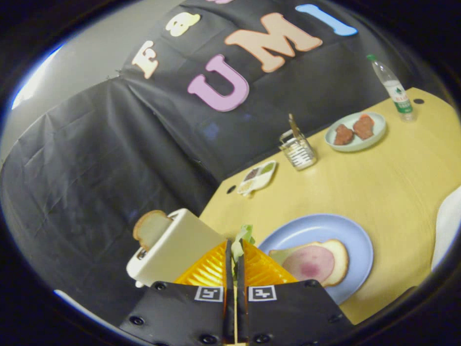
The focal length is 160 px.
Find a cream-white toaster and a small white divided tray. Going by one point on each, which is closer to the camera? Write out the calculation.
Cream-white toaster: at (174, 247), depth ~ 24.6 cm
Small white divided tray: at (257, 177), depth ~ 59.8 cm
Compare the depths: 24.6 < 59.8
Closer: cream-white toaster
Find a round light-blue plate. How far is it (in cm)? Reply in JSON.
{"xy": [351, 243], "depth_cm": 17.0}
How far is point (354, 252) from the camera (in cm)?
15.4
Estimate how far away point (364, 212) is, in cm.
20.8
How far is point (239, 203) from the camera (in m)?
0.553
